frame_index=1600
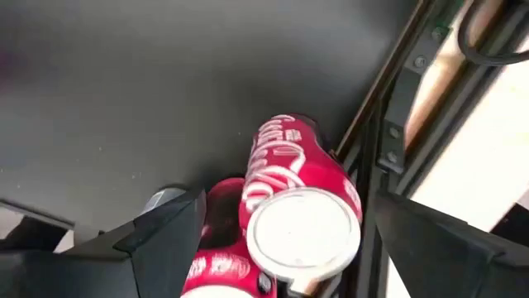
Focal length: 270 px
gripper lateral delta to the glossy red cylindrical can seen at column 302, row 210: 0.007 m to the right.
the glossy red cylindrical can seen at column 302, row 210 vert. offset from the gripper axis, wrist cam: 0.016 m down.
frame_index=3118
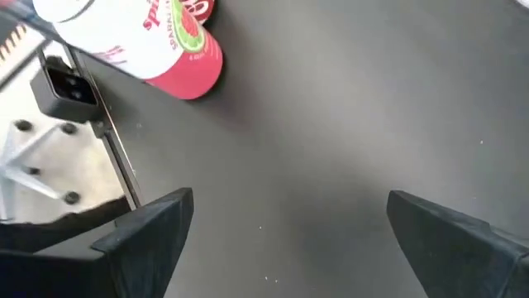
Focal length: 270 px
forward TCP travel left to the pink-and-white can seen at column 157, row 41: 0.088 m.
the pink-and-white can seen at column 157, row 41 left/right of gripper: Left.
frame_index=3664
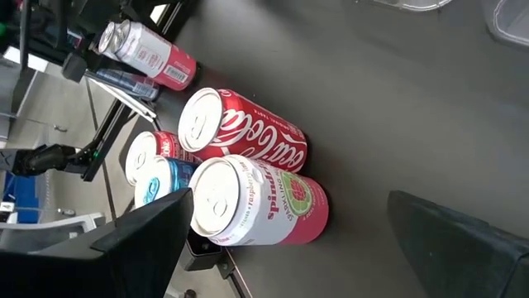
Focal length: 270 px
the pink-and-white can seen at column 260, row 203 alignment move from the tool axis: 0.014 m to the left, then 0.039 m down.
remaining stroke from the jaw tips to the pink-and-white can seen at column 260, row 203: 0.058 m.
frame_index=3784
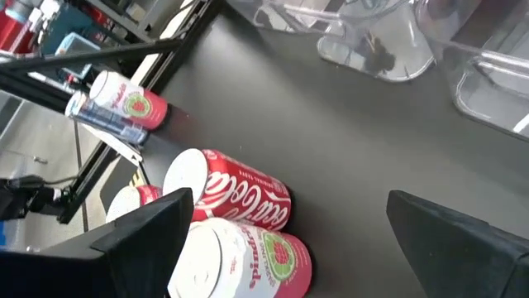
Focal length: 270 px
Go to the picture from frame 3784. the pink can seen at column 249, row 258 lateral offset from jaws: 0.022 m to the left.
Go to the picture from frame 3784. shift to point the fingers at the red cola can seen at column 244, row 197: 0.029 m to the left, then 0.062 m down.
